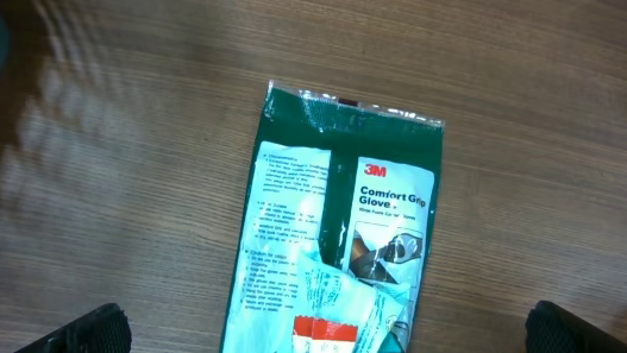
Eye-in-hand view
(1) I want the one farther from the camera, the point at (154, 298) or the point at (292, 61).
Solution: The point at (292, 61)
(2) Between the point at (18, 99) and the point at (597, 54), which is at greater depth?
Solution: The point at (597, 54)
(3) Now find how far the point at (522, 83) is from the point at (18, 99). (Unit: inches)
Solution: 15.1 inches
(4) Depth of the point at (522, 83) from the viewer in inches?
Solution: 12.5 inches
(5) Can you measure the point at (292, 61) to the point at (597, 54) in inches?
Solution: 10.7 inches
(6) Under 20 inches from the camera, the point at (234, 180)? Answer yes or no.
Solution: Yes
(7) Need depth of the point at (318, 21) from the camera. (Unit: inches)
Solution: 12.2 inches
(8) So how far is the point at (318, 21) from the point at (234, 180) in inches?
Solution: 5.6 inches
